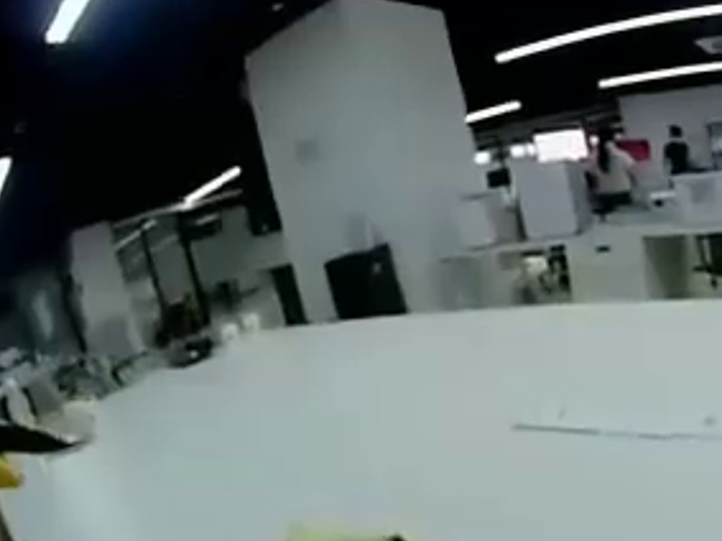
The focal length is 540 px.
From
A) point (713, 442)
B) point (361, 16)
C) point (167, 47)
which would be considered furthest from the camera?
point (167, 47)

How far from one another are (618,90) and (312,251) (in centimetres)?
452.5

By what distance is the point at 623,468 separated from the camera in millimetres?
481

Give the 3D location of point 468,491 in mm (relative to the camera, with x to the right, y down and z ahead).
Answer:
(112, 235, 536)

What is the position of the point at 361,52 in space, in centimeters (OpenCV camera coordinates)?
(-4.9, -139.9, 326.3)

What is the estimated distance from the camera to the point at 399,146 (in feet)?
11.150

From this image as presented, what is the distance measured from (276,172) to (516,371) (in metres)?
3.202

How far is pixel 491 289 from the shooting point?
321.6 cm

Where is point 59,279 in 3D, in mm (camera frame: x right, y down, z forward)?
(-3228, -94, 5182)

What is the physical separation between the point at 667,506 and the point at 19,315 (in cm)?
587.2

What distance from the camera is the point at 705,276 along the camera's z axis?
2871 mm

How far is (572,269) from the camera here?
2.468 metres

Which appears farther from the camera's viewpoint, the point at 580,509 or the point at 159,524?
the point at 159,524

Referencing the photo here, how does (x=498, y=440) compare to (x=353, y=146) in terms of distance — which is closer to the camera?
(x=498, y=440)

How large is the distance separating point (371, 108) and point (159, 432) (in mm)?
2588

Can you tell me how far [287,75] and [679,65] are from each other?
4.456 m

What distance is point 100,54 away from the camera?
11.099ft

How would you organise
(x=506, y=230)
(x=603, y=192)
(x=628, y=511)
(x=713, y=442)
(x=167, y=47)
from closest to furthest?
(x=628, y=511) < (x=713, y=442) < (x=506, y=230) < (x=167, y=47) < (x=603, y=192)

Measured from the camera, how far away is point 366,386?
3.306 feet

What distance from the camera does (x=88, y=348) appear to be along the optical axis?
5.263 metres

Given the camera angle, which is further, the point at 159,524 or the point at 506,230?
the point at 506,230

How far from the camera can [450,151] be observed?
3.670 metres

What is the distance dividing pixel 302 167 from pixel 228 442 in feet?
9.548
